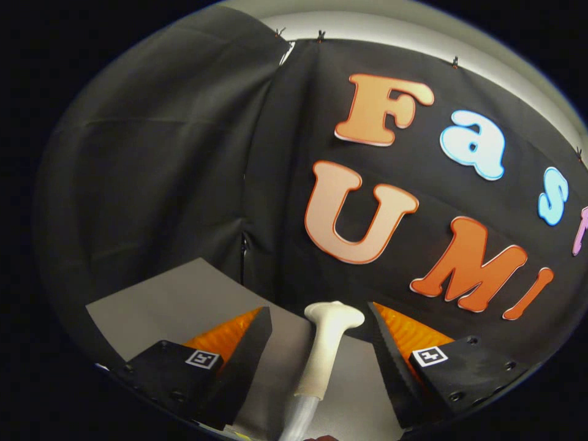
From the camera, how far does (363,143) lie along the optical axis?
571 mm

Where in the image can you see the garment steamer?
(326, 349)

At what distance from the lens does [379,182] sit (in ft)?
1.844

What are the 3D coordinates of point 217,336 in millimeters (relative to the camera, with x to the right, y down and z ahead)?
(-50, 79, 96)

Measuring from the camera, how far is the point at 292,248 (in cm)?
75.7

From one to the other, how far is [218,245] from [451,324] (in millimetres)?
952

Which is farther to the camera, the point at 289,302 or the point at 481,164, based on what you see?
the point at 289,302

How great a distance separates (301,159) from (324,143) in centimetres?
11.1

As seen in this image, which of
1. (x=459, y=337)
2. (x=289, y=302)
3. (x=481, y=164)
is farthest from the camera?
(x=289, y=302)

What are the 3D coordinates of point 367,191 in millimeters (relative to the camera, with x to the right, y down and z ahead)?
(225, -105, 584)

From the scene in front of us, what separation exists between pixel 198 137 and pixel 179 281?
0.466 meters

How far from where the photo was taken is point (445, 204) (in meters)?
0.458

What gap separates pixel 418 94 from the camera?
0.447m

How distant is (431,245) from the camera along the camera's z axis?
0.484 metres

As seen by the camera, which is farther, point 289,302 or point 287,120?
point 289,302

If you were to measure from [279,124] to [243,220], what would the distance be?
18.09 inches

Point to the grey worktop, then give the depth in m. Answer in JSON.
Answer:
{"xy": [179, 300], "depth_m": 0.284}

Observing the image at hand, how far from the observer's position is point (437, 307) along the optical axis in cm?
48.1

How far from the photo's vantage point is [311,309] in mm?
324
